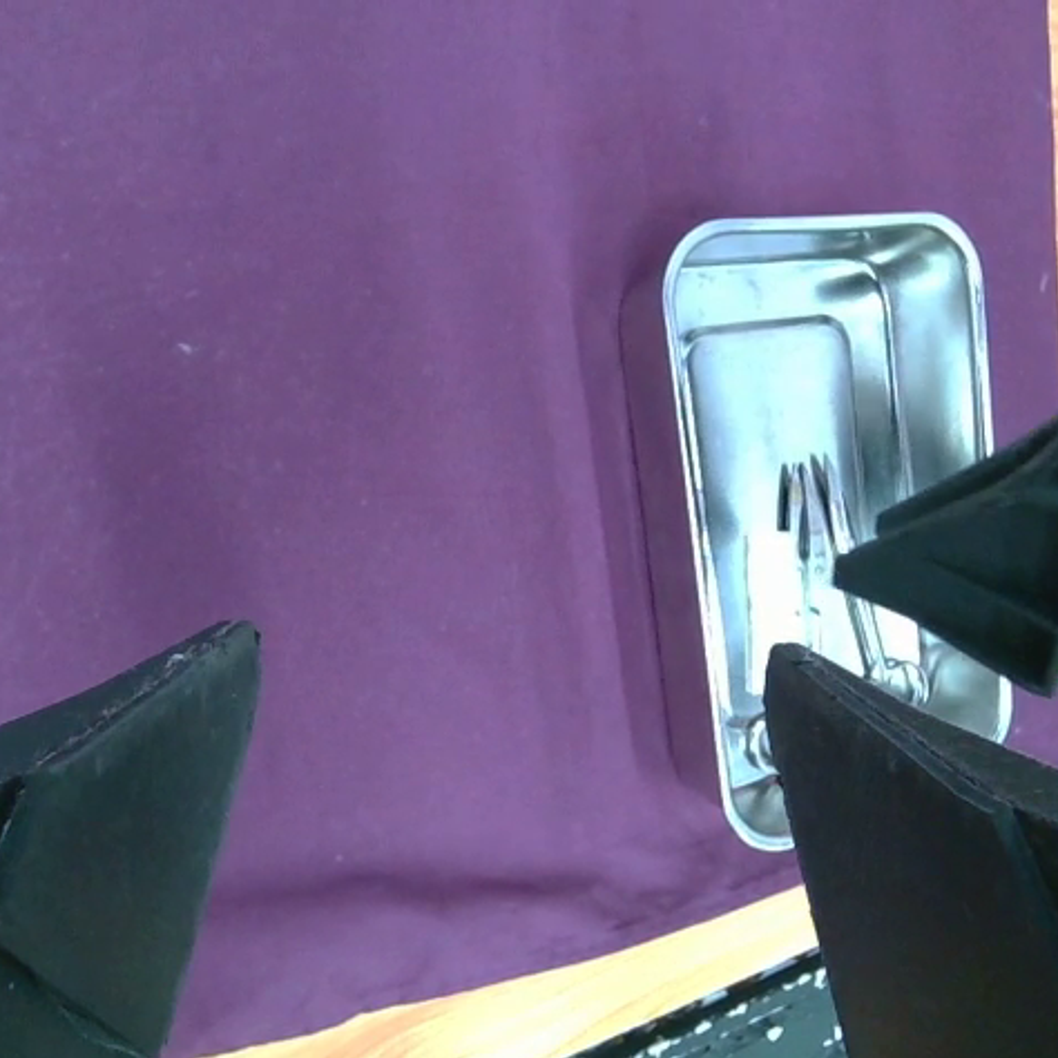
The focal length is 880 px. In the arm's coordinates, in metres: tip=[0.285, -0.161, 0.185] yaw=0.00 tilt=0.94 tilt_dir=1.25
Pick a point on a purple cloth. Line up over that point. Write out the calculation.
Purple cloth: at (197, 313)
Spot straight below the gripper: (324, 592)
Offset right in the picture ≈ -0.044 m
Offset up in the picture ≈ 0.091 m
Picture right, in the arm's axes = (cos(yaw), sin(yaw)) = (cos(0.00), sin(0.00)) = (1.000, 0.000)
Picture up, in the arm's axes = (-sin(yaw), cos(yaw)) = (0.000, 1.000)
Move = offset right × picture right + offset up × picture up = -0.044 × (1.000, 0.000) + 0.091 × (0.000, 1.000) = (-0.044, 0.091) m
Target = tip + move = (0.285, -0.161) + (-0.044, 0.091) = (0.241, -0.070) m
Distance to move = √((-0.044)² + 0.091²) = 0.101 m
Lined up already (within 0.02 m)? 0.101 ≥ 0.02, so no
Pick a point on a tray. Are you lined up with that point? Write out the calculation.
Tray: at (793, 344)
Spot straight below the gripper: (324, 592)
Offset right in the picture ≈ 0.202 m
Offset up in the picture ≈ 0.107 m
Picture right, in the arm's axes = (cos(yaw), sin(yaw)) = (cos(0.00), sin(0.00)) = (1.000, 0.000)
Picture up, in the arm's axes = (-sin(yaw), cos(yaw)) = (0.000, 1.000)
Move = offset right × picture right + offset up × picture up = 0.202 × (1.000, 0.000) + 0.107 × (0.000, 1.000) = (0.202, 0.107) m
Target = tip + move = (0.285, -0.161) + (0.202, 0.107) = (0.487, -0.054) m
Distance to move = √(0.202² + 0.107²) = 0.229 m
Lined up (within 0.02 m)? 0.229 ≥ 0.02, so no
